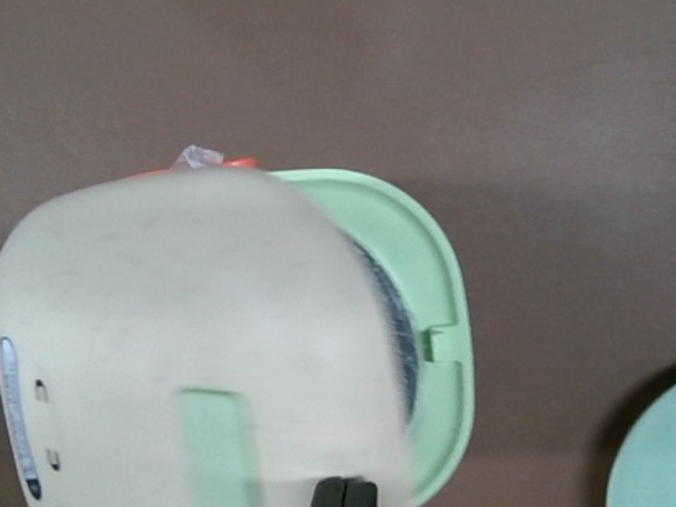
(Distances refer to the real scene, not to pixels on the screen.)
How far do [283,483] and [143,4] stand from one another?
0.357 m

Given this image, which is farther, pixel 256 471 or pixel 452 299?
pixel 452 299

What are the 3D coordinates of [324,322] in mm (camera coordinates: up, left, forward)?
(-18, 3, 162)

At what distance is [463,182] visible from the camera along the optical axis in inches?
16.32

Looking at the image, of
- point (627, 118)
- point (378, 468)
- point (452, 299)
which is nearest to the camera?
point (378, 468)

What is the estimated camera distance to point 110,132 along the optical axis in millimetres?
431

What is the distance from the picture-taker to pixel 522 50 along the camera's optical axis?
15.93 inches

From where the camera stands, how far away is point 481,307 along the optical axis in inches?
16.50

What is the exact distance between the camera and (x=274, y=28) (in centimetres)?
41.6

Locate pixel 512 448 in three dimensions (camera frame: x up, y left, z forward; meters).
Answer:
(-0.136, -0.121, 0.424)

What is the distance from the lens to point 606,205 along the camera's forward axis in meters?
0.408

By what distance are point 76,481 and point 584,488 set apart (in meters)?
0.352

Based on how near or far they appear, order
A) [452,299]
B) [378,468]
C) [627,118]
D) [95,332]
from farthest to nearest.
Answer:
[627,118]
[452,299]
[95,332]
[378,468]

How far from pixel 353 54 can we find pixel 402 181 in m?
0.087

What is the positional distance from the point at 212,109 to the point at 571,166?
23.8 cm

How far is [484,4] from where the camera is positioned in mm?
405

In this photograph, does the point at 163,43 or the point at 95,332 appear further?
the point at 163,43

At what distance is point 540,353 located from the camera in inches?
16.47

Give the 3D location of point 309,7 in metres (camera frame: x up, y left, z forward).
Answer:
(0.157, 0.017, 0.414)

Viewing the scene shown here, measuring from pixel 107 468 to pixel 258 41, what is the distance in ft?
0.997

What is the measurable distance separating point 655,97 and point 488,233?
140mm

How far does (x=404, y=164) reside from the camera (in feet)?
1.368

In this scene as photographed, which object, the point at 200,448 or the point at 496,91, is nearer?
the point at 200,448
